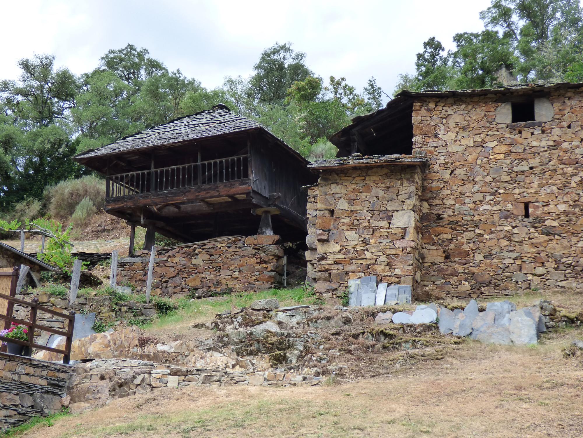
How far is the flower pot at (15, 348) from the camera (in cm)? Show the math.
Opposite edges: (6, 346), (23, 349)
Physical span ~ 28.6 cm
Span in pixels = sqrt((23 - 6)**2 + (349 - 346)**2) = 17 px
Focal length ~ 610 px
Depth = focal length * physical span / span in pixels = 610 * 28.6 / 17 = 1026.2 cm
